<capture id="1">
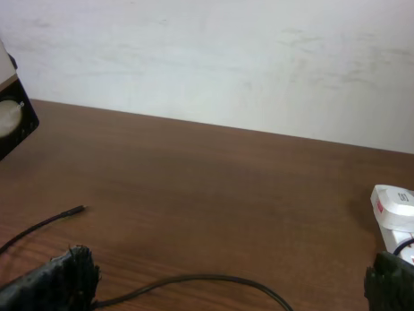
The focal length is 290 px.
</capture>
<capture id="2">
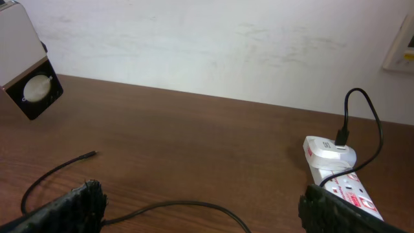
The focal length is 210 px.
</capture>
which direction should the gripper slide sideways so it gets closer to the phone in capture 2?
left
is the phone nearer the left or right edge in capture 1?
left
